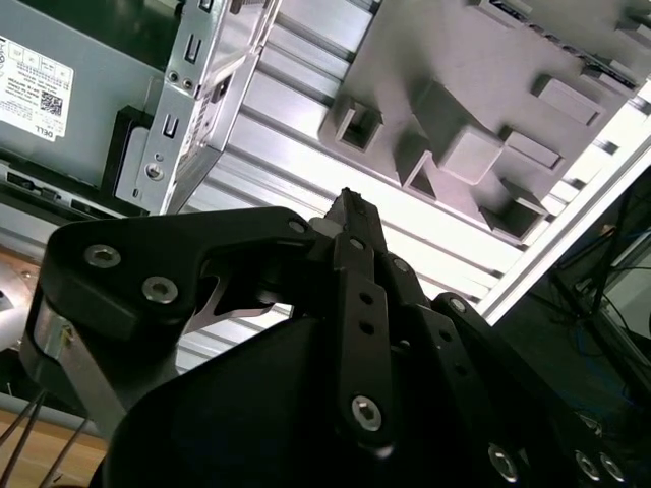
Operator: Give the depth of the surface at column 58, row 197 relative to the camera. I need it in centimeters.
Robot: 21.7 cm.
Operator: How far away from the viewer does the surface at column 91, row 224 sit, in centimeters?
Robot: 8.1 cm.
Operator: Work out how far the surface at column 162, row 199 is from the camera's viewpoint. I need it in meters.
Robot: 0.212 m.
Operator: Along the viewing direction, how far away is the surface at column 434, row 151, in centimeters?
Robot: 24.2 cm.
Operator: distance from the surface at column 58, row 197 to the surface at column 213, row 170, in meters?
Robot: 0.179 m.
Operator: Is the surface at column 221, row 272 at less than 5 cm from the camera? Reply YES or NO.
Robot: NO.
